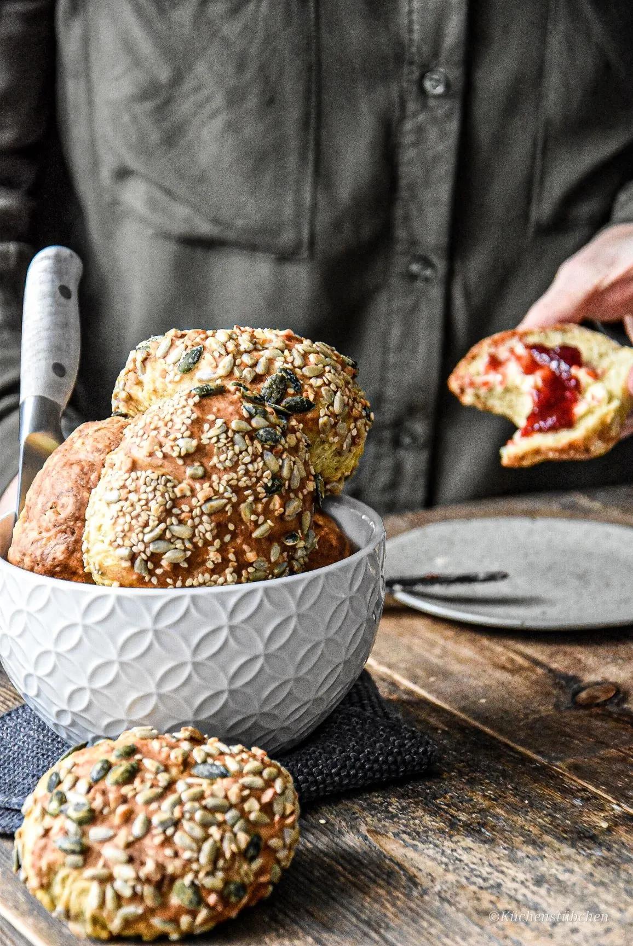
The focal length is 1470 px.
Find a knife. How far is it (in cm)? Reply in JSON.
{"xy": [47, 358], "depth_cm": 64.9}
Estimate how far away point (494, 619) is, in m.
0.733
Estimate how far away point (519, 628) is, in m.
0.735
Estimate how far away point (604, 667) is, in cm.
70.5
